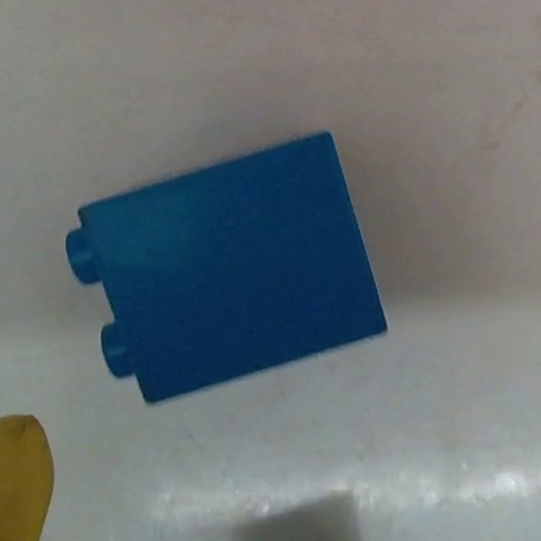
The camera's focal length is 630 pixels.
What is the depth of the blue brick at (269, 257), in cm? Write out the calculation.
Actual span ≈ 3.8 cm
Edge pixels: (111, 306), (358, 231)
Span in pixels = √((358 − 111)² + (306 − 231)²) = 258 px
Depth = focal length × actual span ÷ span in pixels = 630 × 3.8 ÷ 258 = 9.3 cm
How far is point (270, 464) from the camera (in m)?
0.13
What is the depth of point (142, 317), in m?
0.09
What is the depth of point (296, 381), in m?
0.13
